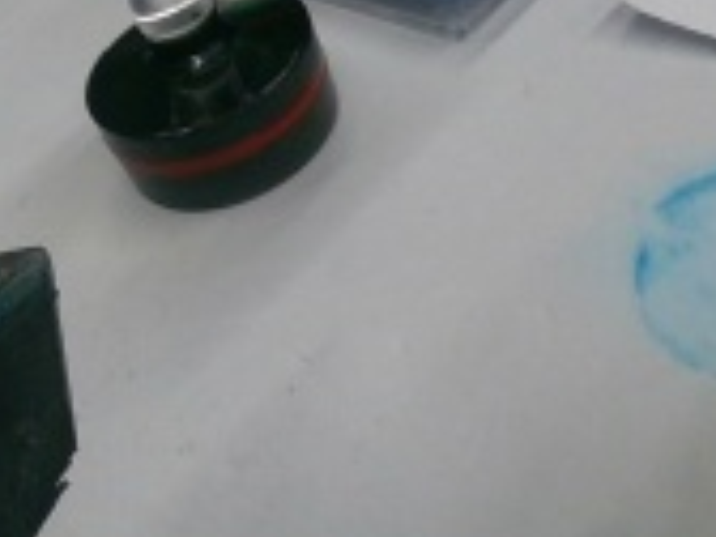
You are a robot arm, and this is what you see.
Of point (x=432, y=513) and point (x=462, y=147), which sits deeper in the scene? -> point (x=462, y=147)
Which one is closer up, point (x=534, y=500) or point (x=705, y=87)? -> point (x=534, y=500)
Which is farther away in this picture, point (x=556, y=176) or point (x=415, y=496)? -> point (x=556, y=176)
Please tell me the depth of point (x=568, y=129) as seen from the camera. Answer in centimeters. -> 19.4 centimeters
